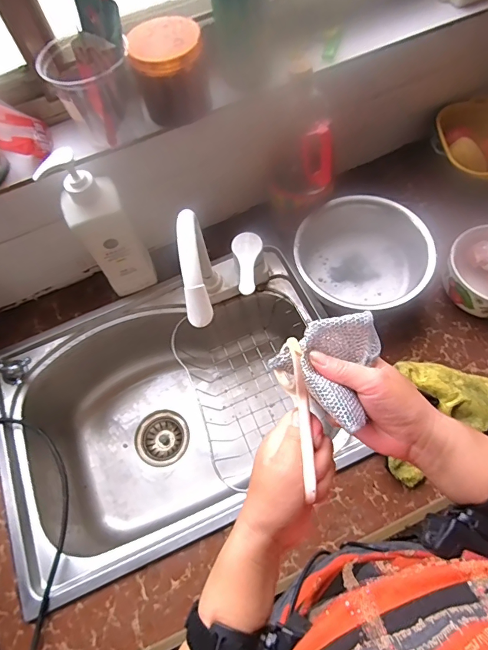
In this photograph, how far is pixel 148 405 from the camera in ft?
2.82

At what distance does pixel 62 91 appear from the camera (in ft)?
1.67

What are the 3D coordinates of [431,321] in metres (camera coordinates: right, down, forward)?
(0.315, -0.006, 0.687)

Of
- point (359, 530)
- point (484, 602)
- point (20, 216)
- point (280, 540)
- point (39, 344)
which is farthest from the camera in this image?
point (39, 344)

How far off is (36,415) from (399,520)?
25.24 inches

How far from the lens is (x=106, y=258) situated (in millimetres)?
652

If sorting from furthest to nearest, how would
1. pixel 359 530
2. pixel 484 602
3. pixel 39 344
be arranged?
pixel 39 344 → pixel 359 530 → pixel 484 602

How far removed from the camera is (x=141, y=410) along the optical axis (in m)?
0.86

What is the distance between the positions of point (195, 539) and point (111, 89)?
620 mm

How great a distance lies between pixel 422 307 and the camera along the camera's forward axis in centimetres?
70.1

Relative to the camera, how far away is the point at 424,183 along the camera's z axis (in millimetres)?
774

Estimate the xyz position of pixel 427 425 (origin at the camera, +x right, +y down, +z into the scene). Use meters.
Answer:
(0.142, 0.078, 0.317)

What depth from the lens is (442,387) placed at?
1.937 ft

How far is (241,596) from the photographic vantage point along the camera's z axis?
1.010ft

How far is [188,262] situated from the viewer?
0.46 meters

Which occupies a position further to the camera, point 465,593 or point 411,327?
point 411,327

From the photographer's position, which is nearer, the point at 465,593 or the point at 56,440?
the point at 465,593

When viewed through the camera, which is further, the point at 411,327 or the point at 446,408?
the point at 411,327

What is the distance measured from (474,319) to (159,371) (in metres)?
0.60

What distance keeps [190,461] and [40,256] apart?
0.48 metres

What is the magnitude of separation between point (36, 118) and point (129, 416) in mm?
560

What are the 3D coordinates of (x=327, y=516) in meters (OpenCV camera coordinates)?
(0.117, 0.269, 0.572)

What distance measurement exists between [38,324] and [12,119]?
34.5 centimetres
